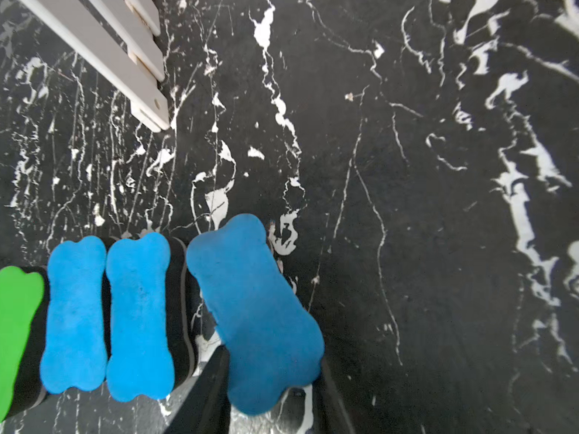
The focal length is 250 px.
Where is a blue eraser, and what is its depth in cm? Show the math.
Position in the image: (268, 331)
Edges: (205, 233), (287, 387)
Apparent span = sqrt((287 - 205)^2 + (387 - 233)^2) = 174 px
Actual span ≈ 6.8 cm
Depth = focal length * actual span / apparent span = 250 * 6.8 / 174 = 9.8 cm
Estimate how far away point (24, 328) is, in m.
0.133
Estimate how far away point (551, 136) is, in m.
0.115
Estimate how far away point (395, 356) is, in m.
0.112
